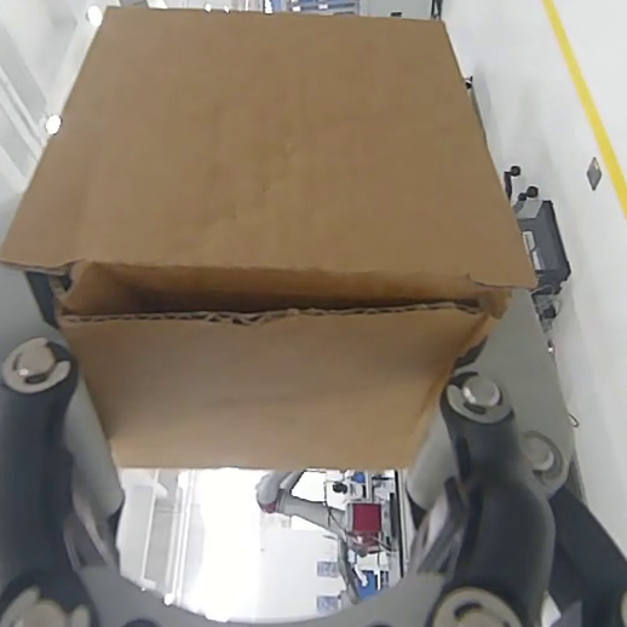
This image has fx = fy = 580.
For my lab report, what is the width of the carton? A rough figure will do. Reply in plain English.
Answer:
Around 0.09 metres, I'd say.
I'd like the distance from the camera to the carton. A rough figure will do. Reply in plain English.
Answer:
It's 0.11 metres away.
